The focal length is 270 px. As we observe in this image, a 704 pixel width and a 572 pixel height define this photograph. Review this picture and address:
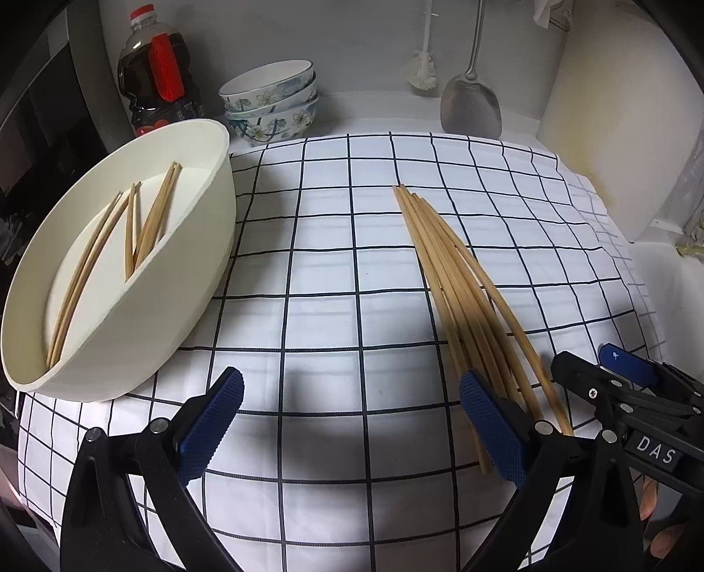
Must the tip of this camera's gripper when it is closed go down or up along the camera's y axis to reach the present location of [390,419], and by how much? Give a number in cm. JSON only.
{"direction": "down", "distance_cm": 3.3}

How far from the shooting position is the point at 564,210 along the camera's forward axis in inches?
9.10

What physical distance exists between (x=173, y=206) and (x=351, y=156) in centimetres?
18.0

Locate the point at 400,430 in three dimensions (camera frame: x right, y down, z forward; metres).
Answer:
(0.025, 0.073, 0.130)

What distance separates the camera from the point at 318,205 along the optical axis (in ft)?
0.73

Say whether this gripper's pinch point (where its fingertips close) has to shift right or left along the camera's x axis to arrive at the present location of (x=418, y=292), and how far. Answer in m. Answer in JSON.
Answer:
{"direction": "right", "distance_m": 0.044}

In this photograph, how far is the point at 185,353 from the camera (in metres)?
0.15

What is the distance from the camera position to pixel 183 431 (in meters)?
0.06

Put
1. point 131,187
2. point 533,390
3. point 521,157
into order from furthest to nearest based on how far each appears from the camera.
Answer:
1. point 521,157
2. point 131,187
3. point 533,390

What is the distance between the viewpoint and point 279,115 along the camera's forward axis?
0.23 m

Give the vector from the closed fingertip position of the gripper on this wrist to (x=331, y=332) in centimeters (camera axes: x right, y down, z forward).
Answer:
(-1.3, -1.2, 3.1)

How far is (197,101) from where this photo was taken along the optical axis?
0.757 ft

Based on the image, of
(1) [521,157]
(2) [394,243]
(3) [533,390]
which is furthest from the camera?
(1) [521,157]

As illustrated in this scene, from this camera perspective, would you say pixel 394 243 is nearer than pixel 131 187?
Yes

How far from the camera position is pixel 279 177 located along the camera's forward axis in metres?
0.24

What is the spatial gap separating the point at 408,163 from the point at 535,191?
0.16 m

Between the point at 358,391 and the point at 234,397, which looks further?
the point at 358,391

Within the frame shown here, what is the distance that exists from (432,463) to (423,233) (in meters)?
0.16

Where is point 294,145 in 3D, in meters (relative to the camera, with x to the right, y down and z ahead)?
(-0.063, -0.160, 0.254)

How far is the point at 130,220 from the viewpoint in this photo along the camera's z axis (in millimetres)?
187

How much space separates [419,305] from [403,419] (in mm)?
73

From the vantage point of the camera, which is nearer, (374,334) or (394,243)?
(374,334)

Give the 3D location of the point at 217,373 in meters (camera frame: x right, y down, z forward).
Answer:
(-0.082, 0.048, 0.145)

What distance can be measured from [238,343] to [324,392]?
0.205 feet

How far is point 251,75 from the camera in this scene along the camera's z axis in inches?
9.45

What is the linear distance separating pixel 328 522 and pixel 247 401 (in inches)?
3.22

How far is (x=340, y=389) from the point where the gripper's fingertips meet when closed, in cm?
2.3
